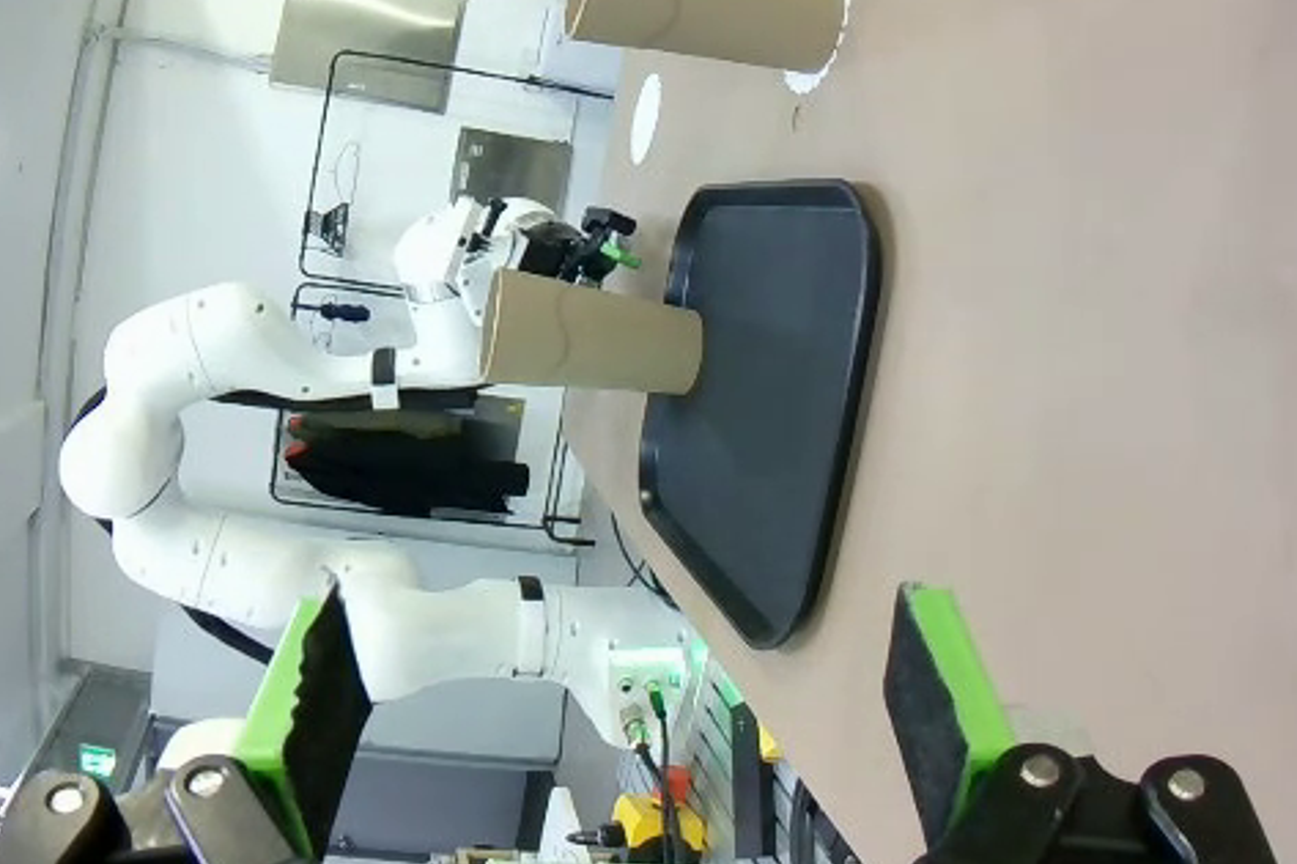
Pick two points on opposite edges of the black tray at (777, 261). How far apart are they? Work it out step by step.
Physical span ≈ 26.2 cm
Edge pixels: (721, 607), (791, 182)
Span in pixels = sqrt((791 - 721)^2 + (607 - 182)^2) = 431 px
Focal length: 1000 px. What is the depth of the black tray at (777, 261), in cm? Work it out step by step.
Depth = focal length * physical span / span in pixels = 1000 * 26.2 / 431 = 60.8 cm
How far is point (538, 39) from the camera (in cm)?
433.1
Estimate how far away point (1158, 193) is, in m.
0.299
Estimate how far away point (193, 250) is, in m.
4.167
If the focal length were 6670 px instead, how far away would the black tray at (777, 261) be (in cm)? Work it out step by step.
Depth = focal length * physical span / span in pixels = 6670 * 26.2 / 431 = 405.5 cm
